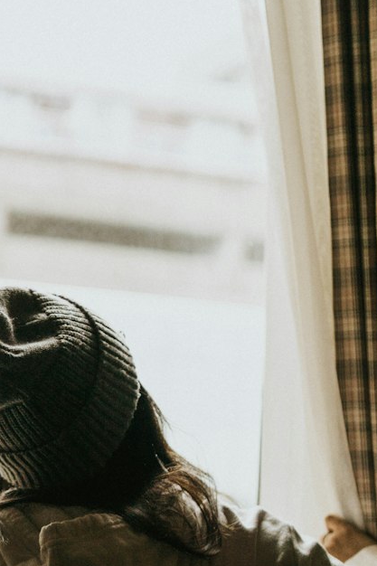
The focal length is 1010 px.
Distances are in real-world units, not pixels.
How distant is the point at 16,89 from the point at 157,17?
284mm

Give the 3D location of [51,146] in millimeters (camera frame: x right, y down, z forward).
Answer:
(-234, -231, 1729)

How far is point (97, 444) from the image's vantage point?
107 centimetres

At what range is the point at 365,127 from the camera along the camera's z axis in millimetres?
1584

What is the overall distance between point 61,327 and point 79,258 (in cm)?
65

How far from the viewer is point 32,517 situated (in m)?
1.07

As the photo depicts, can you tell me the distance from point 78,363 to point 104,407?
6 cm

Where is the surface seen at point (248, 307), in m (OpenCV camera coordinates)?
(0.11, 0.05, 1.82)

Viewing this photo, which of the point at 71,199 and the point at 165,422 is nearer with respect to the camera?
the point at 165,422

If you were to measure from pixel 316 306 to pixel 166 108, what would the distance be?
0.48 meters

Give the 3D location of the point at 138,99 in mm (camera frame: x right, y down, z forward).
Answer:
(-88, -317, 1783)

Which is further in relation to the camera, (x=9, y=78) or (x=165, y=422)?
(x=9, y=78)

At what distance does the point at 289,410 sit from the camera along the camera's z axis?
174 cm

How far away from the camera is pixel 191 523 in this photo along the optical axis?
106 cm

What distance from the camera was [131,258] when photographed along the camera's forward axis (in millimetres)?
1753

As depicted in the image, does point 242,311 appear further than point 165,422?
Yes

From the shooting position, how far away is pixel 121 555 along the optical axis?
1.03m

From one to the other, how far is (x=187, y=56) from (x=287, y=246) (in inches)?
17.6

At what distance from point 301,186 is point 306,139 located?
0.08 m

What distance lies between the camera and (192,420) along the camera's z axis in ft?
5.77

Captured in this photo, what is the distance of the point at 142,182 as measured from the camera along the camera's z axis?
5.82 ft
